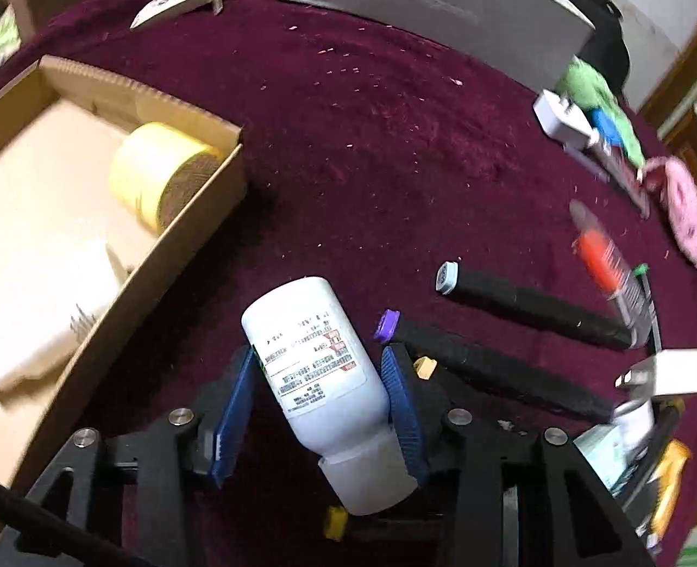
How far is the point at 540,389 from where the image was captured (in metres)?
0.125

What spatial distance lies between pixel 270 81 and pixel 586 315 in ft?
0.747

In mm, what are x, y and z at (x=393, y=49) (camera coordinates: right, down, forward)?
(41, -186, 219)

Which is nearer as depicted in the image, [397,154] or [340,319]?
[340,319]

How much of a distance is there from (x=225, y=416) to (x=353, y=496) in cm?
5.1

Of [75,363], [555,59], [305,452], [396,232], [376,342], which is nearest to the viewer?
[75,363]

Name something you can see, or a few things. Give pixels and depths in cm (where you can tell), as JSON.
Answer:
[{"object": "orange-capped tube", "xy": [601, 255], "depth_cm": 16.9}, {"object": "white adapter", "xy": [672, 372]}]

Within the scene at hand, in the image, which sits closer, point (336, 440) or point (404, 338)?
point (336, 440)

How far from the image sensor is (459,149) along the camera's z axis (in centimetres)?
18.5

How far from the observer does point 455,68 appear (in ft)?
0.741

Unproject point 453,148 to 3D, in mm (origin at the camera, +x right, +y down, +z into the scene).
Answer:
(65, -80, 184)

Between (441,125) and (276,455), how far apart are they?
0.201 m

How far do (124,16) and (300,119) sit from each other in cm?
25.4

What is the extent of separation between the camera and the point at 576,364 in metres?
0.148

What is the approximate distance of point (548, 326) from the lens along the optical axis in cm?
14.6

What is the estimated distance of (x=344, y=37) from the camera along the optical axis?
214mm

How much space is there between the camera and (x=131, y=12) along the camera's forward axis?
0.195 meters

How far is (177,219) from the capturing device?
9.8 cm
